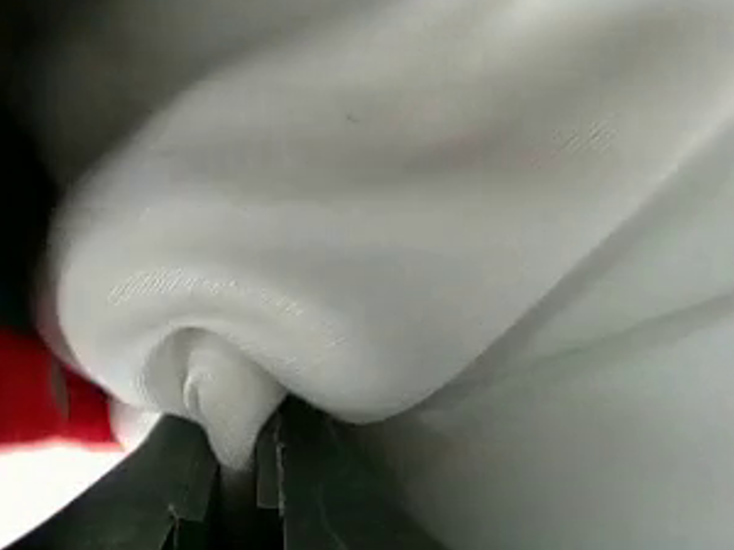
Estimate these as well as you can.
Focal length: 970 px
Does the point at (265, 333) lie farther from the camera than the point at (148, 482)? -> Yep
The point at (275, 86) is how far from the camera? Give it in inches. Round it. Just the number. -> 5
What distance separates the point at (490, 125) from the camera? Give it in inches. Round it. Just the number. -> 5
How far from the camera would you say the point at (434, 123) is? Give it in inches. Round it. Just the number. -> 5
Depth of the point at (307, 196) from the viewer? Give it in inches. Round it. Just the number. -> 5
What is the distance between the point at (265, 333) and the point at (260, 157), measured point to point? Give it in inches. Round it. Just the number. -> 1
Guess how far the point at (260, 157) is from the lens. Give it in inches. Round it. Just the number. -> 5
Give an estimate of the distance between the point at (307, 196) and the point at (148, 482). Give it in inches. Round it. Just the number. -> 2
